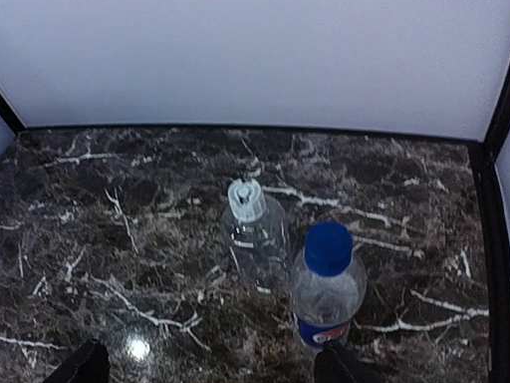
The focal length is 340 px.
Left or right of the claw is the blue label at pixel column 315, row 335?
right
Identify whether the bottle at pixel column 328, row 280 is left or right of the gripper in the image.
right
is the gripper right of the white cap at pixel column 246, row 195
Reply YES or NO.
NO
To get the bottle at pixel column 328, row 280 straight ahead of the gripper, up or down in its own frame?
down
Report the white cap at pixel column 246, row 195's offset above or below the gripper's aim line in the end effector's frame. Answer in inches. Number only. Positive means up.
-2.0
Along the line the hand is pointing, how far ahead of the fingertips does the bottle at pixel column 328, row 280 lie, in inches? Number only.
4.0
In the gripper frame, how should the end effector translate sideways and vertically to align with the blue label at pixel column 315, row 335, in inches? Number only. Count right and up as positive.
3.6, -5.9
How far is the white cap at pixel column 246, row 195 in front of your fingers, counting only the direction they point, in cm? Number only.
20.6
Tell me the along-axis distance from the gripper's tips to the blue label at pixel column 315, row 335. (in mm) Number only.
129
